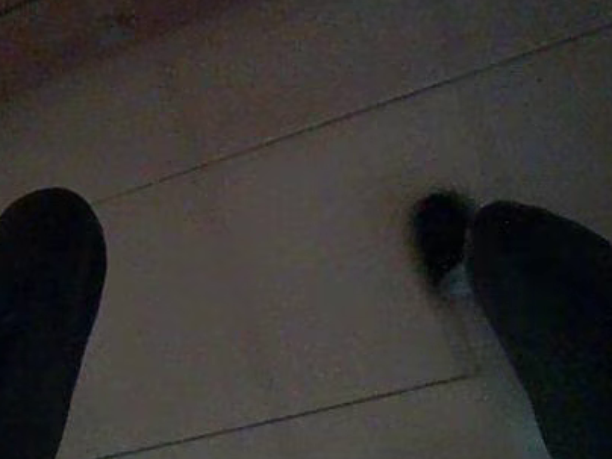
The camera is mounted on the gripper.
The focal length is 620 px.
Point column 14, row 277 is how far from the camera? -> Approximately 72 mm.
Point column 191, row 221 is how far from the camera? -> Approximately 675 mm.
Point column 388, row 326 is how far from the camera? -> Approximately 650 mm.
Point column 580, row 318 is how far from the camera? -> Approximately 77 mm.
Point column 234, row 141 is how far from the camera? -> Approximately 658 mm.
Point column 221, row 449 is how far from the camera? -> Approximately 698 mm.
